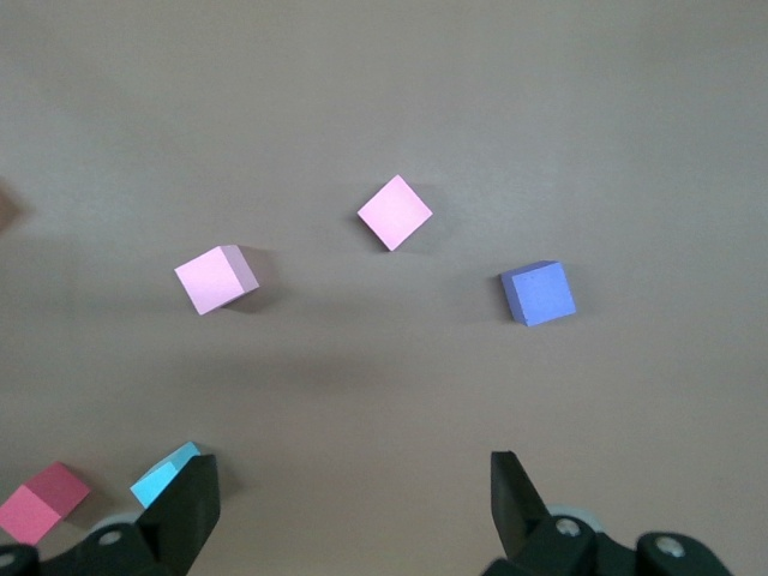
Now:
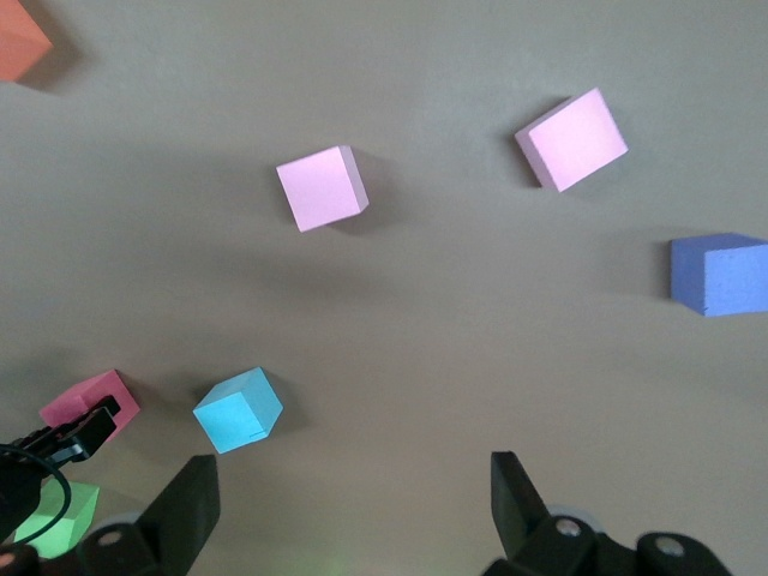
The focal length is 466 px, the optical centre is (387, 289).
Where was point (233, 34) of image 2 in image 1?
[137, 177]
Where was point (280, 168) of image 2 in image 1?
[177, 269]
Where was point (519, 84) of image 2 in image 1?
[354, 179]
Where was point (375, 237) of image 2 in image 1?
[269, 311]
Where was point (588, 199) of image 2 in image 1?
[428, 254]
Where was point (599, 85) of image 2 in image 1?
[413, 171]
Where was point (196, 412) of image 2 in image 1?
[133, 489]
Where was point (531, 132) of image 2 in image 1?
[360, 212]
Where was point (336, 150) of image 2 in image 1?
[219, 247]
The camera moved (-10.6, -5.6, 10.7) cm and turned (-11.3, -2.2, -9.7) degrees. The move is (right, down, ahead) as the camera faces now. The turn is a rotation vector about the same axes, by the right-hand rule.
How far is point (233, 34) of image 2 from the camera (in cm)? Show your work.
Match in image 1: (137, 177)
Lens distortion: small
With the camera's turn undone = (137, 177) rotated by (11.3, 2.2, 9.7) degrees = (172, 34)
Shift in x = 172 - 233 = -61 px
Pixels from centre = 172 - 387 = -215 px
Depth = (focal length · move right - pixels from centre · move ahead) / shift = (466 · (-10.6) - (-215) · 10.7) / (-61) = (-4939.6 - (-2300.5)) / (-61) = -2639.1 / (-61) = 43.3 cm
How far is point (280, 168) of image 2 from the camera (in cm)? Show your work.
Match in image 1: (177, 269)
Lens distortion: small
With the camera's turn undone = (177, 269) rotated by (11.3, 2.2, 9.7) degrees = (205, 142)
Shift in x = 205 - 280 = -75 px
Pixels from centre = 205 - 387 = -182 px
Depth = (focal length · move right - pixels from centre · move ahead) / shift = (466 · (-10.6) - (-182) · 10.7) / (-75) = (-4939.6 - (-1947.4)) / (-75) = -2992.2 / (-75) = 39.9 cm
